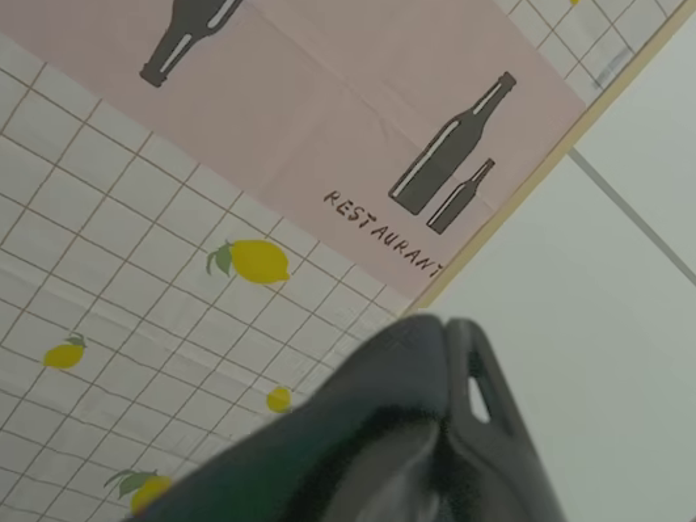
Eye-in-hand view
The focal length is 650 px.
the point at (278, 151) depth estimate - 24 inches
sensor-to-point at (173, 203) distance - 24 inches
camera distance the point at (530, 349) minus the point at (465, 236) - 13 inches
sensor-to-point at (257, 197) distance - 25 inches
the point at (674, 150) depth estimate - 37 inches
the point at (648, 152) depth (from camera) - 36 inches
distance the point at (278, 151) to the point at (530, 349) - 24 inches
